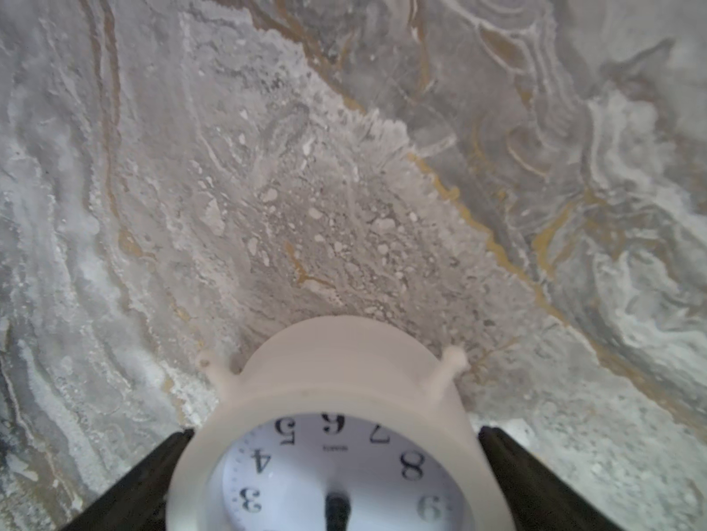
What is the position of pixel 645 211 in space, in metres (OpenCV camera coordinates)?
(0.087, -0.015, 0.093)

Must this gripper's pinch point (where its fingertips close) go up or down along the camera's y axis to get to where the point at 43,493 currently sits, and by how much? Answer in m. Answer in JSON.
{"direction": "down", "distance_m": 0.044}

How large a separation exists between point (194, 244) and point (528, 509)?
11.9 cm

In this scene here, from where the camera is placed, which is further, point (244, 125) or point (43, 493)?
point (43, 493)

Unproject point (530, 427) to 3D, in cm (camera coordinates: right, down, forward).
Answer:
(6.1, 5.3, 10.7)

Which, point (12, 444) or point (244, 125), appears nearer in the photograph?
point (244, 125)

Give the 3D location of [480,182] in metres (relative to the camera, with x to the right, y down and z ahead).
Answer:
(0.039, -0.024, 0.094)

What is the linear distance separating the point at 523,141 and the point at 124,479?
13.7 centimetres

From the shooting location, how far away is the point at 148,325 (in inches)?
4.26

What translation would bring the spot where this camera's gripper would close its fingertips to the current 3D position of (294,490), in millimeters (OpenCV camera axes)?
(-11, 5, -16)

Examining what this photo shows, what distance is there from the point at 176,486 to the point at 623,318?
13.6cm

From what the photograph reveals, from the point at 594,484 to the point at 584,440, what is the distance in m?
0.017

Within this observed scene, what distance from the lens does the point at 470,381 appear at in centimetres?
10.5

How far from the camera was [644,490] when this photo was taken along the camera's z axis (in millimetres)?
108

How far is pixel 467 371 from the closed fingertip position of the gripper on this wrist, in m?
0.049

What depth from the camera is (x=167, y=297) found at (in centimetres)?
10.6

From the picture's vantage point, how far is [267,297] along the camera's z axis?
10.4 cm

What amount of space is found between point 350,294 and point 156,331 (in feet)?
0.247

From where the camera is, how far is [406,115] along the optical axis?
0.303 feet

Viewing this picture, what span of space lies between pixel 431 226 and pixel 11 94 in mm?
150

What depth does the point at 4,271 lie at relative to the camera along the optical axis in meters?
0.107

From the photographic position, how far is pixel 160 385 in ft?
0.367

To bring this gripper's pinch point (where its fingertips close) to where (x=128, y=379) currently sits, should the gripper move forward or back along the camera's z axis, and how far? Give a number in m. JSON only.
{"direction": "forward", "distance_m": 0.018}

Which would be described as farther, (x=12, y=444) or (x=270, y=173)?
(x=12, y=444)

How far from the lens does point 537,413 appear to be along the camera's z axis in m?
0.106
